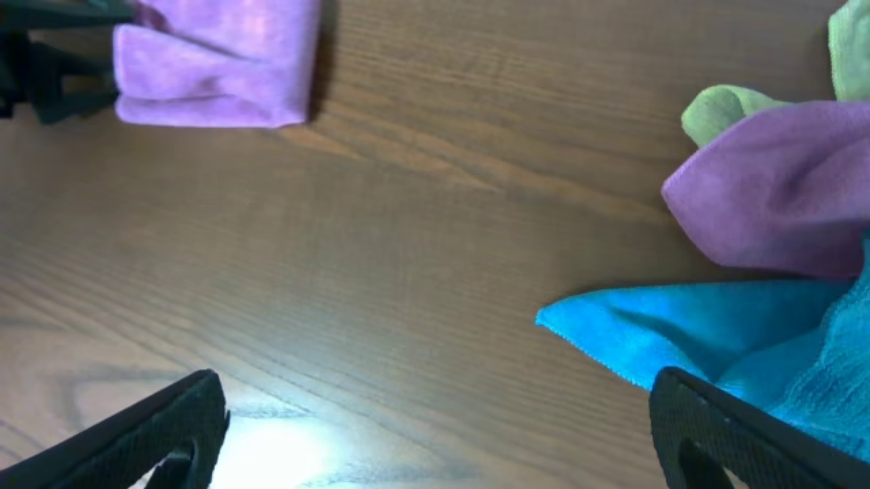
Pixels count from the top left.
Q: how far left or right do the fingers have to go to be in line with the lime-green cloth seen at (726,102)
Roughly is fine.
A: 0.20 m right
Q: how far left or right do the fingers have to go to be in line with the blue cloth seen at (768,337)
Roughly is fine.
A: 0.20 m right
Q: how far left or right do the fingers have to go to be in line with the purple cloth seen at (212,55)
Roughly is fine.
A: 0.17 m left
Q: How far in front of the tool tip does the lime-green cloth seen at (726,102) sit along the gripper's pointing direction, ignoring sideways offset? Roughly is fine.
A: ~0.23 m
Q: In the wrist camera, up or down from the end effector centerline, how far is the lime-green cloth seen at (726,102)? Roughly is fine.
A: 0.04 m up
Q: Forward gap along the gripper's pointing direction between gripper tips and the purple cloth seen at (212,55)? Roughly is fine.
A: ~0.28 m
Q: distance camera the blue cloth seen at (768,337)
Roughly is fine.
A: ~0.26 m
